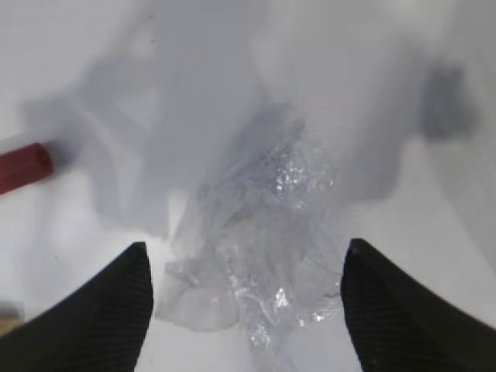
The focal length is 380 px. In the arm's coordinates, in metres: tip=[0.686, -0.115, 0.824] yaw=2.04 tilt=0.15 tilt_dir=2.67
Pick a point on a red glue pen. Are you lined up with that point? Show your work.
Red glue pen: pixel (22, 166)
Where the gripper would land: (236, 217)
Gap right in the image: about -0.068 m
Gap up in the image: about 0.025 m
Image right, in the arm's axes = (cos(yaw), sin(yaw)) = (cos(2.04), sin(2.04)) = (-0.452, 0.892)
Image up, in the arm's axes = (-sin(yaw), cos(yaw)) = (-0.892, -0.452)
Move = gap right * image right + gap up * image up = -0.068 * (-0.452, 0.892) + 0.025 * (-0.892, -0.452) = (0.008, -0.072) m
Target = tip + move = (0.686, -0.115) + (0.008, -0.072) = (0.694, -0.187) m
Length of the move = sqrt(0.008^2 + (-0.072)^2) = 0.072 m
Lined up (within 0.02 m)? 0.072 >= 0.02, so no
